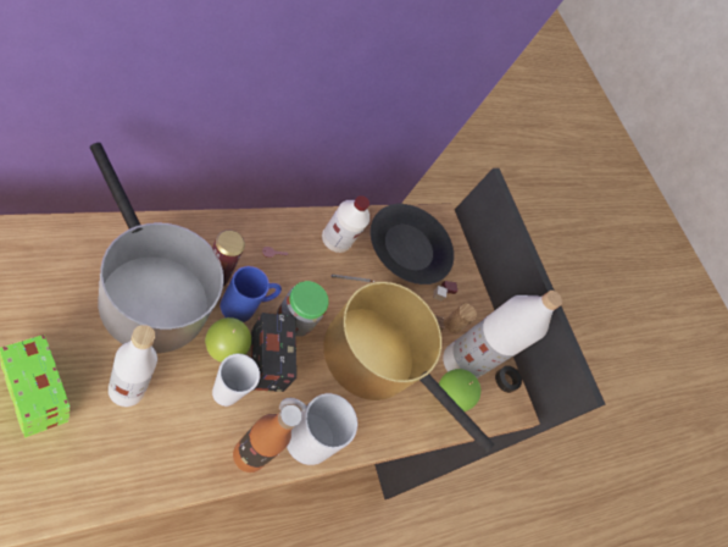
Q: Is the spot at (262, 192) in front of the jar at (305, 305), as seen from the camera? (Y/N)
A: N
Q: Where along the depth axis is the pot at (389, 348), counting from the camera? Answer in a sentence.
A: Along the camera's viewing axis, the pot at (389, 348) is 1.30 m out.
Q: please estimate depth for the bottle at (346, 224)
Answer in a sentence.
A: Measured from the camera, the bottle at (346, 224) is 1.28 m away.
